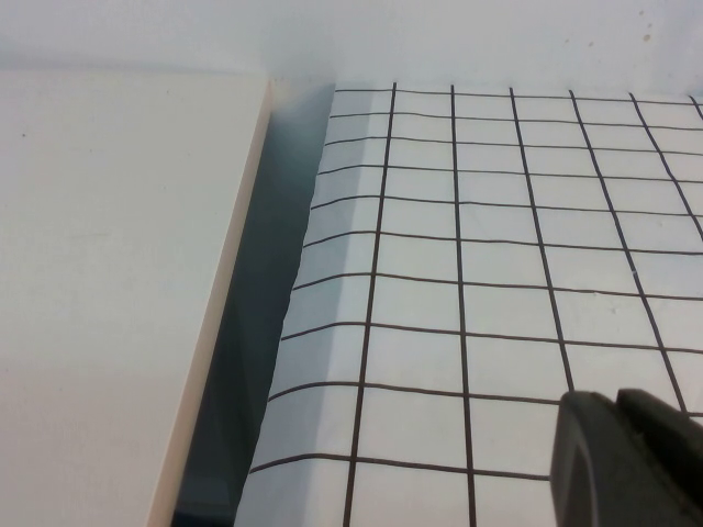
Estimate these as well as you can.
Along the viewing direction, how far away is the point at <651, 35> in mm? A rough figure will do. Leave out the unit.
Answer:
579
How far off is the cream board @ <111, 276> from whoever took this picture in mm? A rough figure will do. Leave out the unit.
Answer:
397
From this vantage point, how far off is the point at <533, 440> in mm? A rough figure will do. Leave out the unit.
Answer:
334
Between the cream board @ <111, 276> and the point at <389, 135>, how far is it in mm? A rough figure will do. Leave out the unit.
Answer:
253
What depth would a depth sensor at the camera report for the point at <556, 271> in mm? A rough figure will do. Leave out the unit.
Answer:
428
